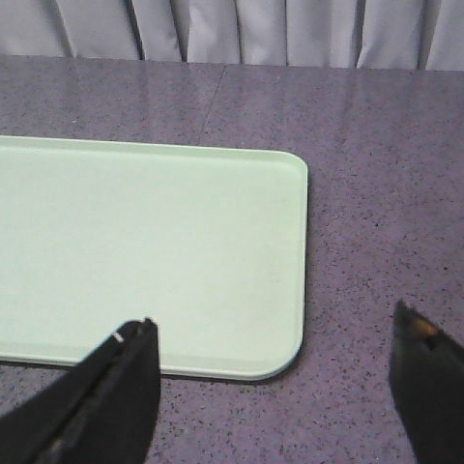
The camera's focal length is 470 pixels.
How far apart are the jaw tips and the tray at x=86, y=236? Answer: Approximately 32.5 cm
